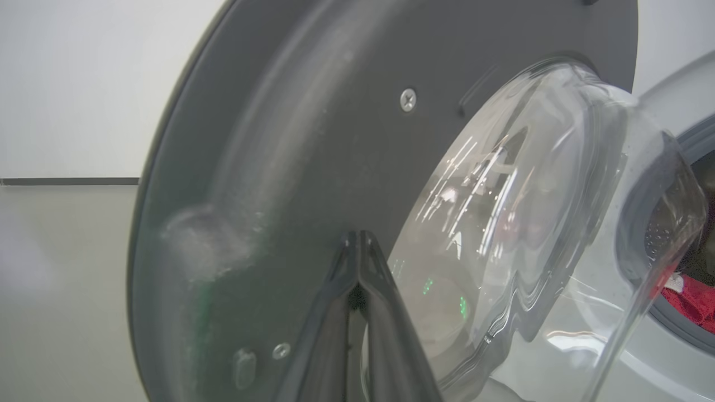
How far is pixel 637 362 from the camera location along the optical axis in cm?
36.0
